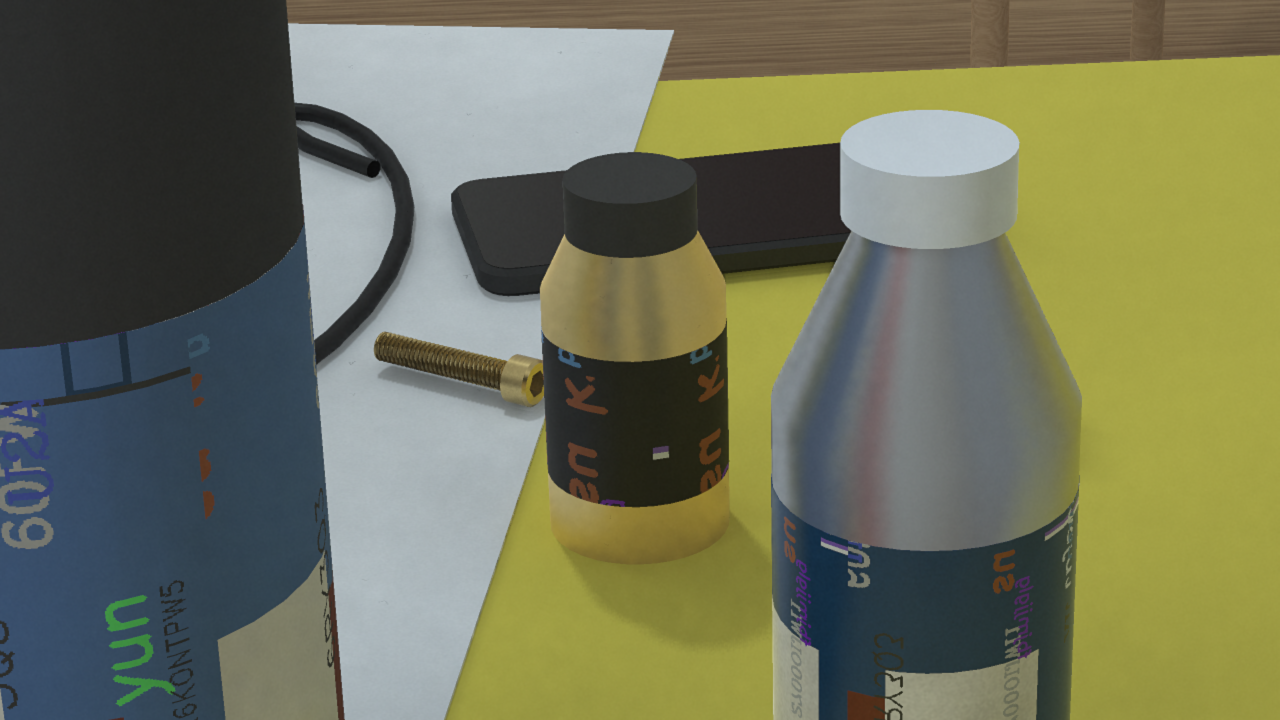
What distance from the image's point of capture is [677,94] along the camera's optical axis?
984 mm

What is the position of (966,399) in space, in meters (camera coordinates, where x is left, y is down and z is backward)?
(-0.055, 0.007, -0.521)

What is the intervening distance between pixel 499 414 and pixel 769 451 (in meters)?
0.070

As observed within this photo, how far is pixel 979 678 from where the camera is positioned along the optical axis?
54.0cm

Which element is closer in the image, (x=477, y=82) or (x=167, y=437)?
(x=167, y=437)

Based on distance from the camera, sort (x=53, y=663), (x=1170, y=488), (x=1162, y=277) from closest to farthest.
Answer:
(x=53, y=663)
(x=1170, y=488)
(x=1162, y=277)

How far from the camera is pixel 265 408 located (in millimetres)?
496

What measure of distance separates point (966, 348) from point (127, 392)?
0.141 metres

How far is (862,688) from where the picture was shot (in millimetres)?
543

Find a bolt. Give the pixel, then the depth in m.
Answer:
[467,366], 0.791 m

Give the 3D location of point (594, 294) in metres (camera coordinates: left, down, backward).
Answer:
(0.010, -0.015, -0.691)

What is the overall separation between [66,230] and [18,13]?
1.35 inches

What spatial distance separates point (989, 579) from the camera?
532 millimetres

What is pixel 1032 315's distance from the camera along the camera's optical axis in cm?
53.1

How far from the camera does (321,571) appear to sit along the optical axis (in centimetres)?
52.5

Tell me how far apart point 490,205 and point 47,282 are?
0.424m

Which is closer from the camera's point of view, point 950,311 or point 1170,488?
point 950,311

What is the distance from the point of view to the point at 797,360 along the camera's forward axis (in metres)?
0.538
